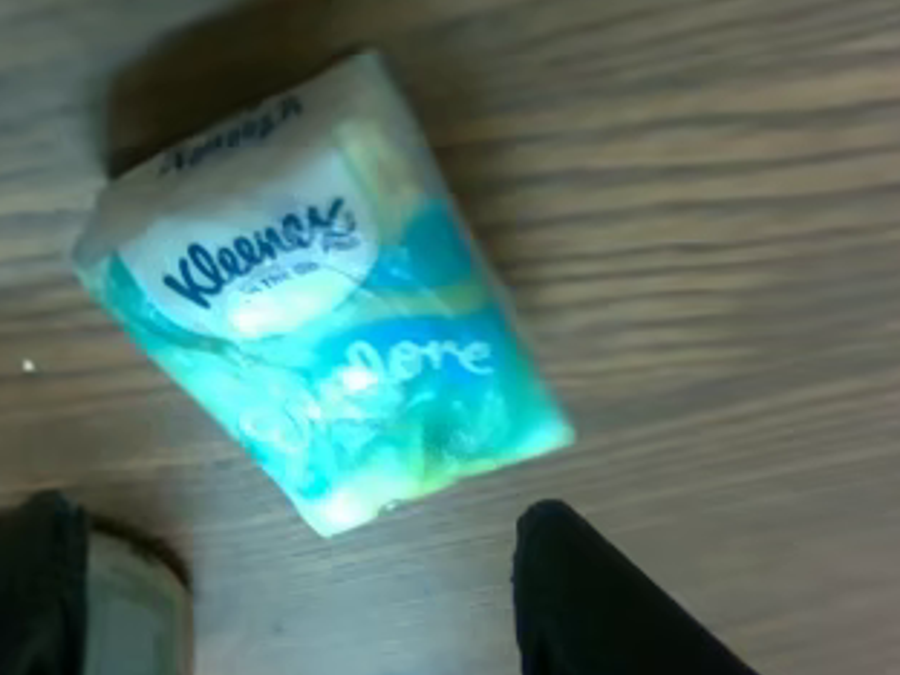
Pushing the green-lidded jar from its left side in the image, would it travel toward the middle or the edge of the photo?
The middle

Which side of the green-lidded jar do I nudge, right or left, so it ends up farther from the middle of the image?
Right

